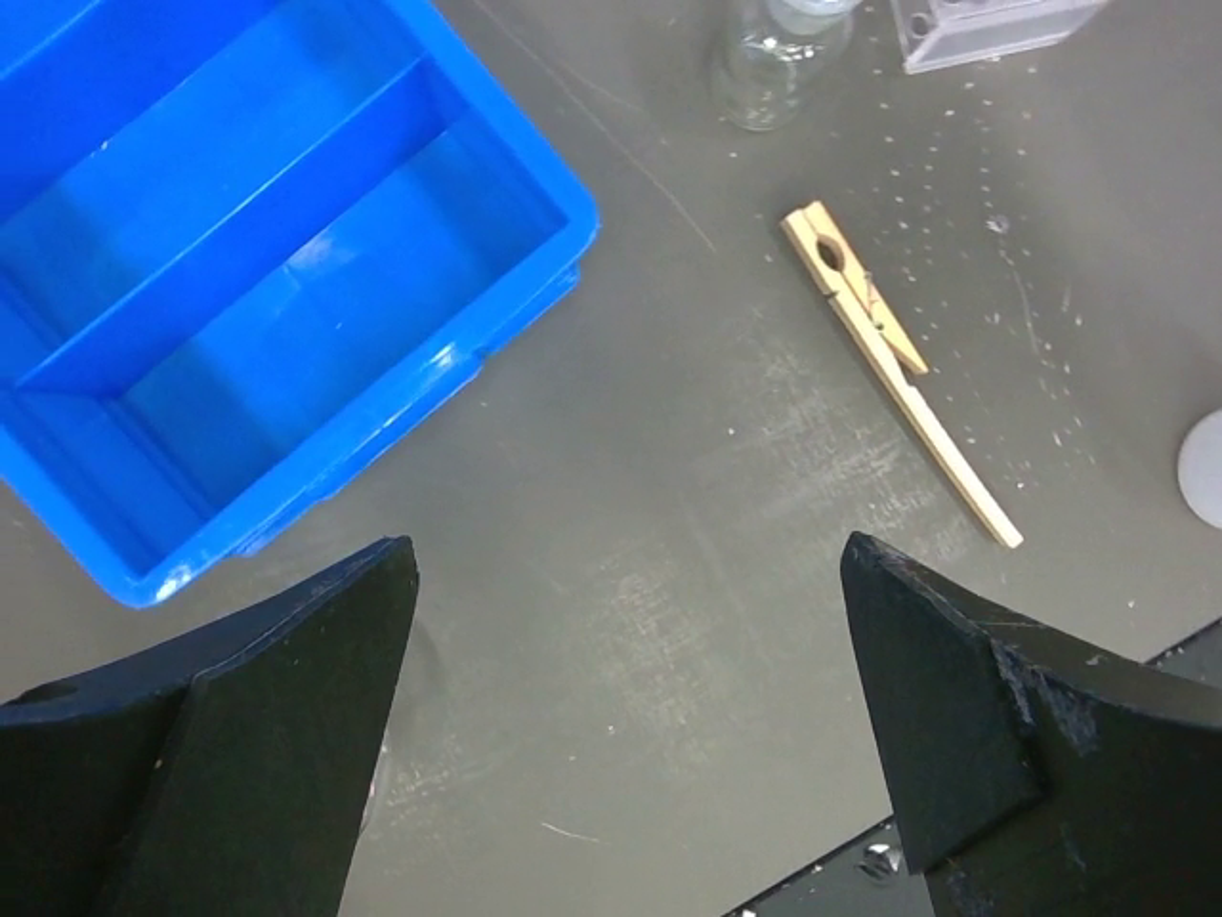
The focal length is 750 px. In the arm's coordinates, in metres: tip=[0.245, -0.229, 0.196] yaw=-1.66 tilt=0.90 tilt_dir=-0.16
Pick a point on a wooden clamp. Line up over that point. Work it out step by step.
Wooden clamp: at (812, 230)
Spot straight below the gripper: (595, 514)
Gap right in the image ≈ 0.093 m
Gap up in the image ≈ 0.122 m
Image right, in the arm's axes = (cos(yaw), sin(yaw)) = (cos(-1.66), sin(-1.66)) = (-0.089, -0.996)
Image up, in the arm's axes = (-sin(yaw), cos(yaw)) = (0.996, -0.089)
Move = gap right * image right + gap up * image up = 0.093 * (-0.089, -0.996) + 0.122 * (0.996, -0.089) = (0.113, -0.103) m
New position = tip + move = (0.245, -0.229) + (0.113, -0.103) = (0.358, -0.332) m
Length of the move = sqrt(0.113^2 + (-0.103)^2) = 0.153 m
Lined up before moving (within 0.02 m)? 0.153 >= 0.02, so no
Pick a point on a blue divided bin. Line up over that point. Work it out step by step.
Blue divided bin: at (281, 214)
Spot straight below the gripper: (595, 514)
Gap right in the image ≈ -0.119 m
Gap up in the image ≈ 0.115 m
Image right, in the arm's axes = (cos(yaw), sin(yaw)) = (cos(-1.66), sin(-1.66)) = (-0.089, -0.996)
Image up, in the arm's axes = (-sin(yaw), cos(yaw)) = (0.996, -0.089)
Move = gap right * image right + gap up * image up = -0.119 * (-0.089, -0.996) + 0.115 * (0.996, -0.089) = (0.125, 0.108) m
New position = tip + move = (0.245, -0.229) + (0.125, 0.108) = (0.370, -0.121) m
Length of the move = sqrt(0.125^2 + 0.108^2) = 0.165 m
Lined up before moving (within 0.02 m)? 0.165 >= 0.02, so no
